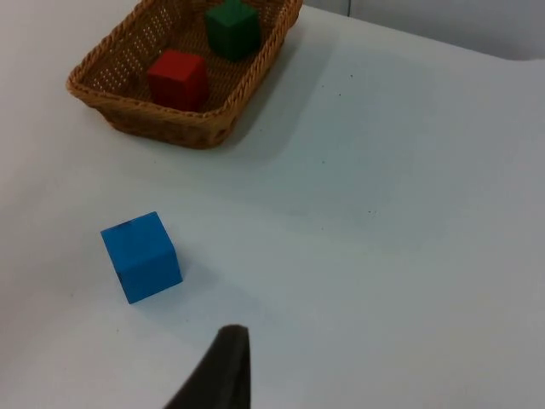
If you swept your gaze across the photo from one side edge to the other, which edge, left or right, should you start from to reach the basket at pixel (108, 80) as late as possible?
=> right
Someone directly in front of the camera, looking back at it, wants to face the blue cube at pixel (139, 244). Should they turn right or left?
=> right
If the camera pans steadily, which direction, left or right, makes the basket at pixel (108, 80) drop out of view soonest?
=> right
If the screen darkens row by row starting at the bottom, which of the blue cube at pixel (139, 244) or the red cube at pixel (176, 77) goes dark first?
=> the blue cube
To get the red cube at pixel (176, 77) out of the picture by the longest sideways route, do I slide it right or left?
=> right
